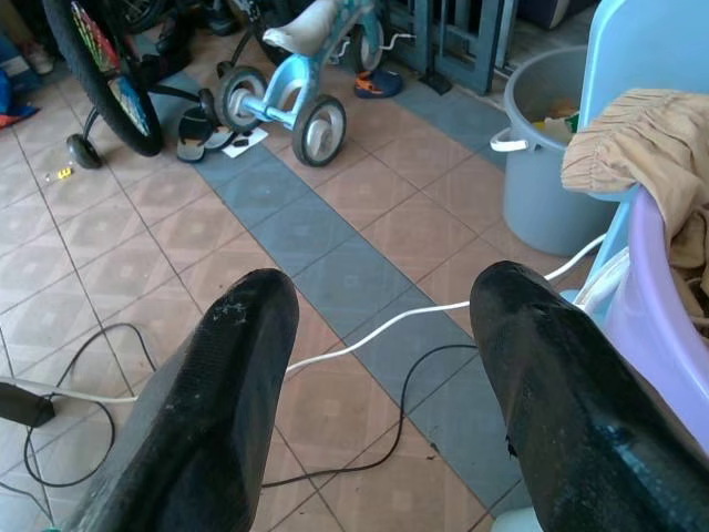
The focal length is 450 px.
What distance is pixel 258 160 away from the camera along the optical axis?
4.050 ft

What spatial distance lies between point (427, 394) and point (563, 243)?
0.410m

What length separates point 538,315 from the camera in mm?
73

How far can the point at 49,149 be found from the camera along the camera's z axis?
137.3 centimetres

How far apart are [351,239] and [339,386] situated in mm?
345

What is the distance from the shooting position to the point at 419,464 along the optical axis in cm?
76.7

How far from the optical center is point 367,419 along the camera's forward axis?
0.819 m

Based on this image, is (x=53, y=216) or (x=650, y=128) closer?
(x=650, y=128)

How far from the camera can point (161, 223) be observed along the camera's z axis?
114.5cm

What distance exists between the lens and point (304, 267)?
101.7cm

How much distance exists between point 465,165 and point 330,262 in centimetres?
42.6

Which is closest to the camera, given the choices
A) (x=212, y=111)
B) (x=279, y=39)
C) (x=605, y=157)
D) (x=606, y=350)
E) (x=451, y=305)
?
(x=606, y=350)

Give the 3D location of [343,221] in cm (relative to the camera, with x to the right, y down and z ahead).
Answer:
(-3.4, -10.0, 107.7)

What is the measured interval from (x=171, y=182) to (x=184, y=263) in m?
0.293

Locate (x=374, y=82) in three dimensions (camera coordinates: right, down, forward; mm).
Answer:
(49, -533, 1325)

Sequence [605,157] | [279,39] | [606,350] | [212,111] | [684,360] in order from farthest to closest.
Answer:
1. [212,111]
2. [279,39]
3. [605,157]
4. [684,360]
5. [606,350]

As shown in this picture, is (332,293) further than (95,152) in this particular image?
No

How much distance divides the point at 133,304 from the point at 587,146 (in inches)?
39.34

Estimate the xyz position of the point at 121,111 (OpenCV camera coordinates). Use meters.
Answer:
(-0.569, -0.364, 1.072)

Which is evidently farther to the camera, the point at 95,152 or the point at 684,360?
the point at 95,152

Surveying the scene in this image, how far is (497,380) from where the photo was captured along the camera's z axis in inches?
3.57

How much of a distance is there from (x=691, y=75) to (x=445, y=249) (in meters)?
0.675

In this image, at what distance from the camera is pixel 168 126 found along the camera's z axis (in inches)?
53.74
